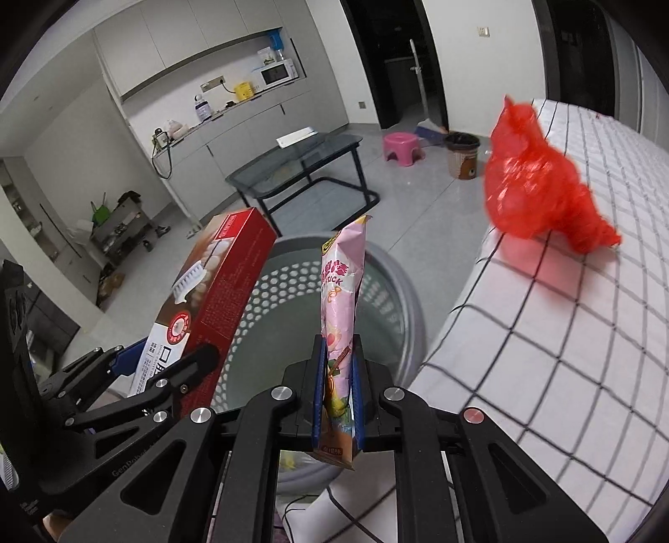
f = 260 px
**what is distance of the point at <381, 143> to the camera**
About 2.13 m.

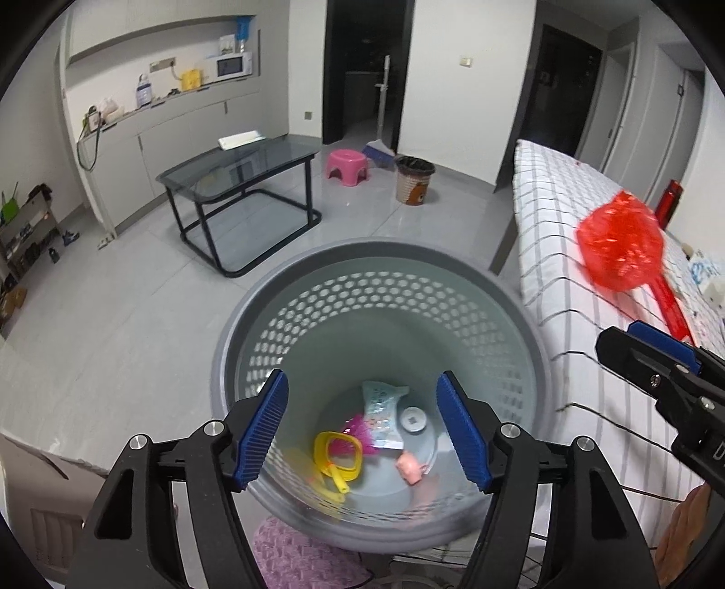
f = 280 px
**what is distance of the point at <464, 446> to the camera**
About 0.08 m.

